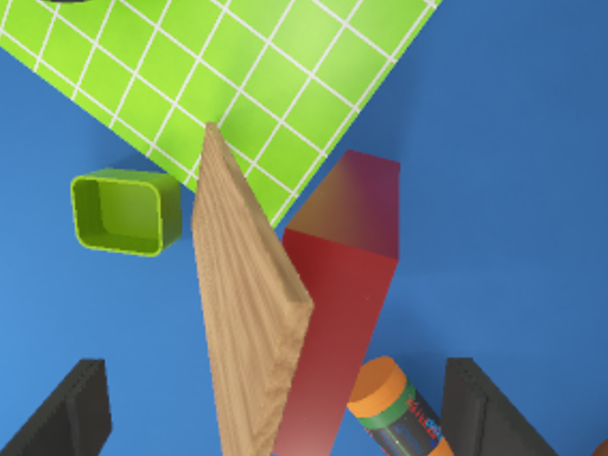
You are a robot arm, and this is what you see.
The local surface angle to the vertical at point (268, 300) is 26 deg.
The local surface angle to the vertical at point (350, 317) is 90 deg.
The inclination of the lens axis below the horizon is 71 deg.
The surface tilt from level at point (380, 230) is 90 deg.
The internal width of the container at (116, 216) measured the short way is 0.05 m.
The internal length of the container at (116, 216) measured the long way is 0.07 m.
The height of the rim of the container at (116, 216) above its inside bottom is 0.03 m.
